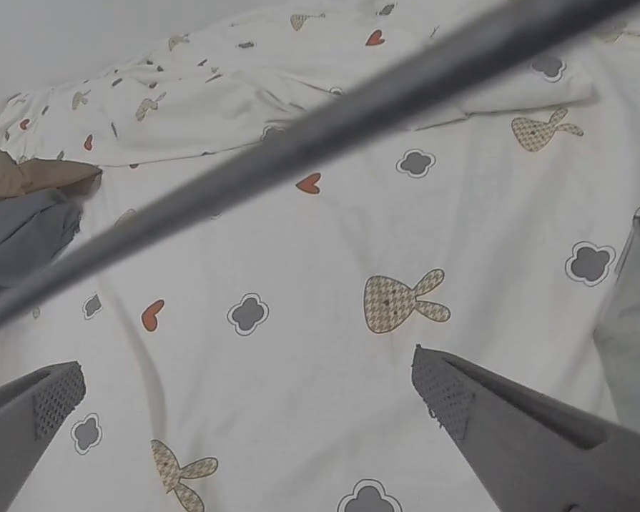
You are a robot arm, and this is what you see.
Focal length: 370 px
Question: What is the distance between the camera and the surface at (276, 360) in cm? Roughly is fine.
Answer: 36cm

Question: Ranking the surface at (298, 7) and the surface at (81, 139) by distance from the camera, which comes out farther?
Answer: the surface at (81, 139)

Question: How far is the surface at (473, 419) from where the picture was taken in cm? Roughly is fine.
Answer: 8cm

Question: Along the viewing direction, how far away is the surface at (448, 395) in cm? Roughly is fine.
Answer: 9cm

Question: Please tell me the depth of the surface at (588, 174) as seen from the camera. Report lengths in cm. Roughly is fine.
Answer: 35cm

